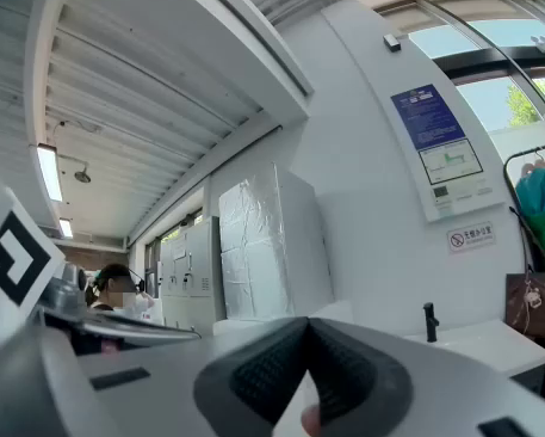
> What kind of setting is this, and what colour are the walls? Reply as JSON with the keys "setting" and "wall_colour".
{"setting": "indoor workspace", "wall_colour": "white"}
> Find the distance between the surface at (210, 118) and the camera. (Unit: cm) Round it. Leave out the unit.
172
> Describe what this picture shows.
A tilted wide-angle view of an indoor workspace with white walls, metal lockers, a tall silvery-wrapped block, a notice on the wall, and black gripper jaws in the foreground.
> From where this photo was taken, how far away is the surface at (248, 318)? (Unit: cm) Round it. Leave out the unit.
75
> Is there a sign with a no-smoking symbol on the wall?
Yes, there is.
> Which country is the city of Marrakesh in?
Marrakesh is in Morocco.
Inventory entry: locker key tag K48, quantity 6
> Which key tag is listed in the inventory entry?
K48
> Relative to the camera, is the point near (431, 320) farther off than the surface at (339, 115)? Yes or no?
no
